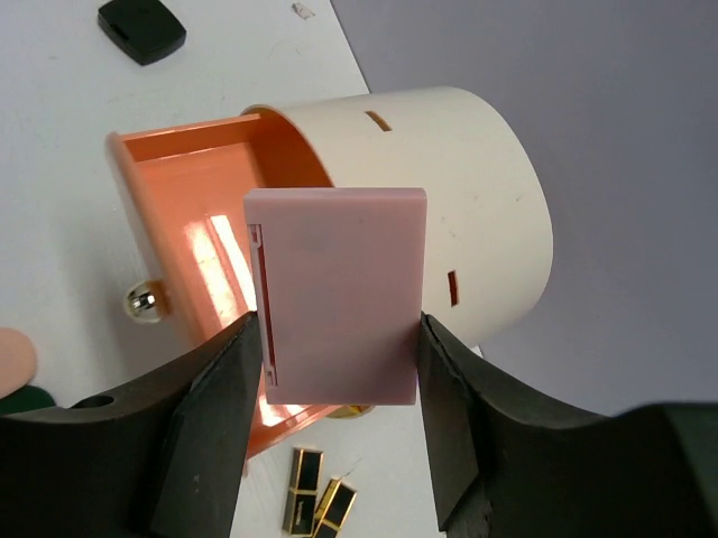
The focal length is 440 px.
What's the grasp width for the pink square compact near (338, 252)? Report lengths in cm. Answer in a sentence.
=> The real-world width of the pink square compact near (338, 252) is close to 5 cm.
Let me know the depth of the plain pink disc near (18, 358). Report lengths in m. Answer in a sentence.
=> The plain pink disc near (18, 358) has a depth from the camera of 0.35 m.
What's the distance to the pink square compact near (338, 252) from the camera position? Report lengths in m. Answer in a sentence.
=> The pink square compact near (338, 252) appears at a camera distance of 0.13 m.
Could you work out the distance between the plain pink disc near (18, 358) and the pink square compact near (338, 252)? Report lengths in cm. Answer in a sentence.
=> The vector from the plain pink disc near (18, 358) to the pink square compact near (338, 252) has a length of 36 cm.
